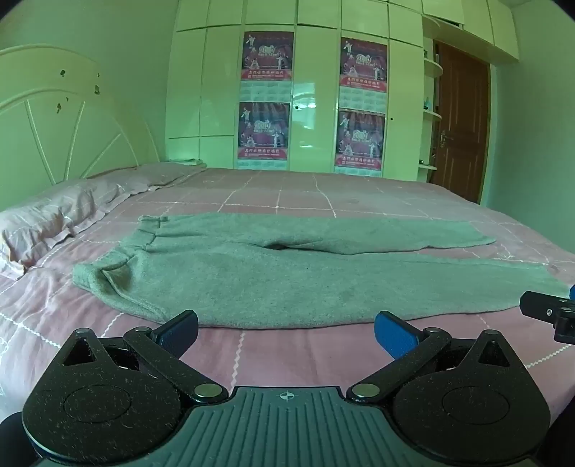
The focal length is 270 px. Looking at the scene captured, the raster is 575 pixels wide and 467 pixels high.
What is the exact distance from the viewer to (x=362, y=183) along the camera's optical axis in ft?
4.087

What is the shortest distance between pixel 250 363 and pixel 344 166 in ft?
6.490

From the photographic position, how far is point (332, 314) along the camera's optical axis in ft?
0.952

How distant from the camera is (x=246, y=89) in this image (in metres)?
1.738

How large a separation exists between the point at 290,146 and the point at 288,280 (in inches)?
69.31

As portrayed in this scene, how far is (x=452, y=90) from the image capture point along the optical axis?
2.016 meters

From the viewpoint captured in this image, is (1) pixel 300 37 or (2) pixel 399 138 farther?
(2) pixel 399 138

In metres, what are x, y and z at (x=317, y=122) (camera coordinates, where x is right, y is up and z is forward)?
(0.229, 0.958, 1.853)

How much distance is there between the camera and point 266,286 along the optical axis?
0.351 m

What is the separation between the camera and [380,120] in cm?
183.6

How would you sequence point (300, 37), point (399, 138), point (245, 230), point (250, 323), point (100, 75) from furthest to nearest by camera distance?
point (399, 138) → point (300, 37) → point (100, 75) → point (245, 230) → point (250, 323)

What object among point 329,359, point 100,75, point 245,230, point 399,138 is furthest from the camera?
point 399,138

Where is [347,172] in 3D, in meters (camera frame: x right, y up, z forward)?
(0.471, 0.605, 2.011)

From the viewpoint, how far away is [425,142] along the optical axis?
2.251 m

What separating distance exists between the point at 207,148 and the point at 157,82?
2.209 ft

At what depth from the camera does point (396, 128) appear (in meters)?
1.854

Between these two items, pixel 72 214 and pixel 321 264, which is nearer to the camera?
pixel 321 264

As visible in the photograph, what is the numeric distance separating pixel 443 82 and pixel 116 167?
114.69 inches

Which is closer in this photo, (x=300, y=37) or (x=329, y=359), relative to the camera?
(x=329, y=359)

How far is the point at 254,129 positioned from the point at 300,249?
5.545 ft

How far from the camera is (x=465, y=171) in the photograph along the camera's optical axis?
7.769ft

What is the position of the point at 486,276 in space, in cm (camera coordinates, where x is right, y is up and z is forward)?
(35.2, -4.5, 37.9)

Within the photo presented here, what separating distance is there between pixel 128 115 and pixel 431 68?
2.410 meters
